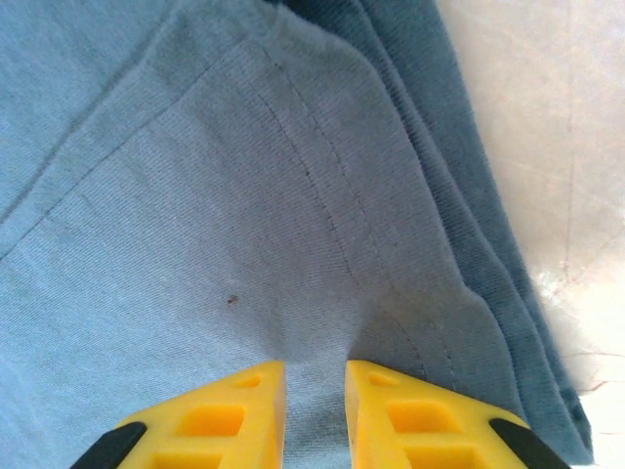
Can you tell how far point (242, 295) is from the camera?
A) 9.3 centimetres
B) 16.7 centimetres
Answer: A
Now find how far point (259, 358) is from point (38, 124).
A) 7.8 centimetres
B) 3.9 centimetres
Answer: A
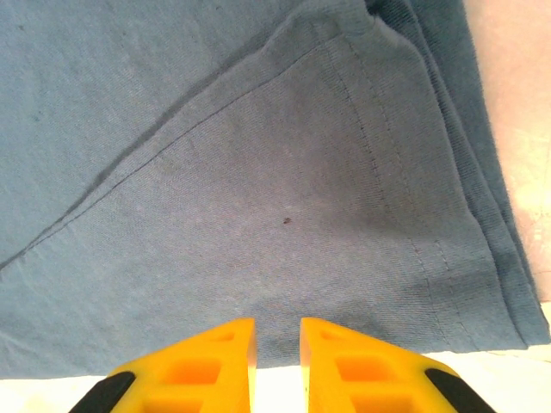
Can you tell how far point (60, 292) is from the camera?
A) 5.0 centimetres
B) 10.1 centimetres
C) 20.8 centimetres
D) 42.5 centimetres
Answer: C
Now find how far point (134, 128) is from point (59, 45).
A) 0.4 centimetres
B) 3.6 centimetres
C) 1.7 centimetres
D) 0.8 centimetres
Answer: B
